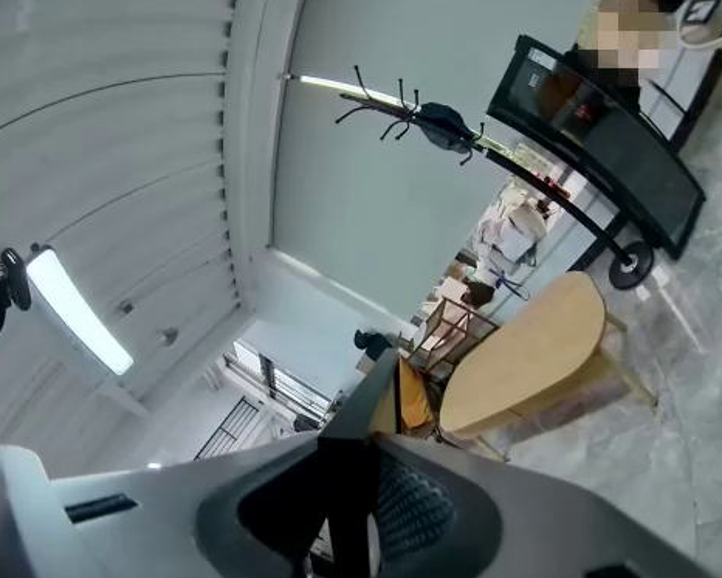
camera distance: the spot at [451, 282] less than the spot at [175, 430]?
Yes.
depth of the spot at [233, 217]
2.22 m.
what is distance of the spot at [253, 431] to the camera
5.87 m.
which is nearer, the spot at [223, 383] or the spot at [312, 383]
The spot at [312, 383].
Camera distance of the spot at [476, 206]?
1.58 m.
